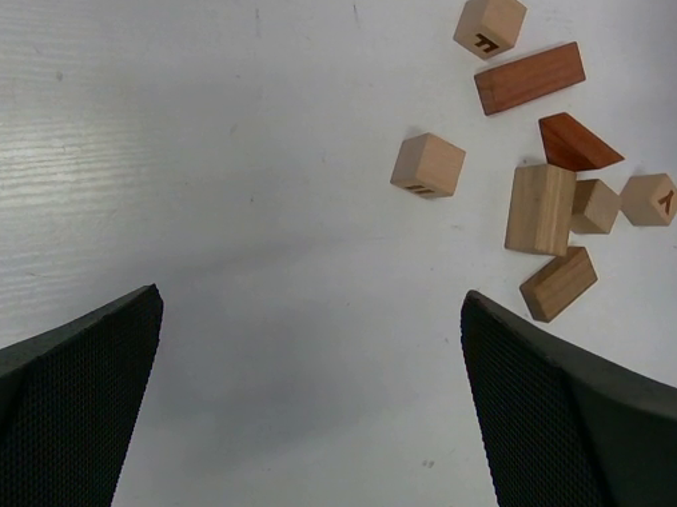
A box must be placed so both the small cube at column 594, row 206 and the tan cube at column 490, row 22 are to its right in the image. Which one should it sit just beside, the tan cube at column 490, row 22 or the small cube at column 594, row 206?
Options: the small cube | the tan cube

the tan cube

Suppose two grippers wait at opposite side edges of the image. Which one, right or left, has the shorter reach to the small cube at column 594, row 206?
Options: right | left

right

Suppose the image is rotated 180 degrees. Which of the small cube at column 594, row 206 or the tan cube at column 490, row 22 would end up nearer the bottom edge?
Options: the tan cube | the small cube

the tan cube

The tan cube at column 490, row 22 would fall on which page of a book spread, right or left, if the image is printed mirrored?
Options: left | right

left

Suppose I mirror this picture across its horizontal axis. Would the dark red wedge then appear on the left or right?
Options: right | left

right

